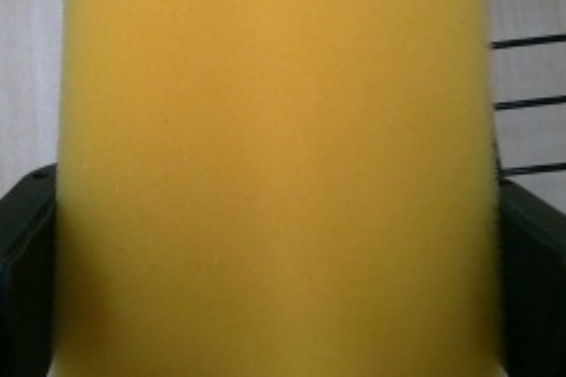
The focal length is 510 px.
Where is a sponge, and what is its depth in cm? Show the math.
Pixel: (278, 164)
Opposite edges: (61, 158), (492, 158)
Apparent size = 492 - 61 = 431 px
Real size ≈ 6.5 cm
Distance = focal length × real size / apparent size = 510 × 6.5 / 431 = 7.7 cm
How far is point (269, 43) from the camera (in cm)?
7.3
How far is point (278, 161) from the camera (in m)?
0.072
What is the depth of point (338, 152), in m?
0.072
